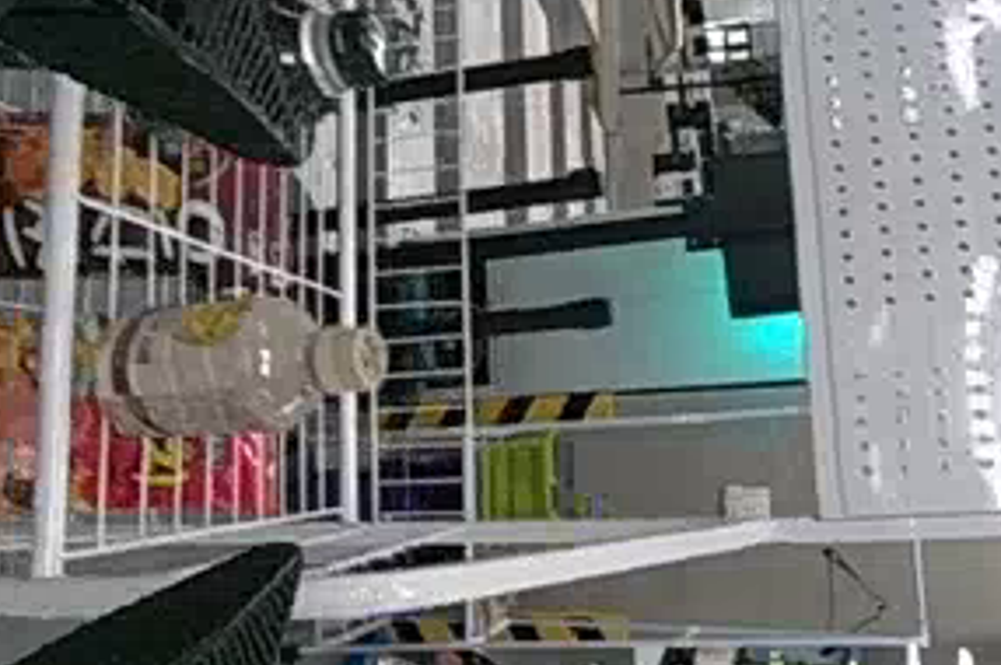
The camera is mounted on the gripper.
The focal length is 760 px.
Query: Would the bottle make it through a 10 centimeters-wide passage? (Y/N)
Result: Y
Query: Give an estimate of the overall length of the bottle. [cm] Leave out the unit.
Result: 12.6
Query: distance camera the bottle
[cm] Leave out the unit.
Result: 33.3
